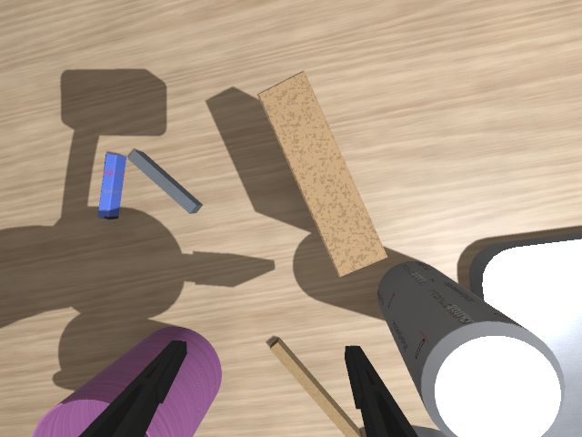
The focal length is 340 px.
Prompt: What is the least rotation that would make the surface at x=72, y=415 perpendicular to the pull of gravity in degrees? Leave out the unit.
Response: 90

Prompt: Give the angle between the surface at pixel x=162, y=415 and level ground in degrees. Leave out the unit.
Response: 90

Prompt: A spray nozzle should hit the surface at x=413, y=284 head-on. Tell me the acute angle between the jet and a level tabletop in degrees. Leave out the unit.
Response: 0

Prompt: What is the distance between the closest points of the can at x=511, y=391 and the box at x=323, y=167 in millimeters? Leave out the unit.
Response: 36

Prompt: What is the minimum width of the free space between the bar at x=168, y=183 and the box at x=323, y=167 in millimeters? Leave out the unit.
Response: 86

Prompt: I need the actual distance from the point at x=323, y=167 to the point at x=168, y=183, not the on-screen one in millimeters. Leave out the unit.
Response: 162

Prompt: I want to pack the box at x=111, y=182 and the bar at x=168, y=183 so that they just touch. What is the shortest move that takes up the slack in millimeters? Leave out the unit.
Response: 9

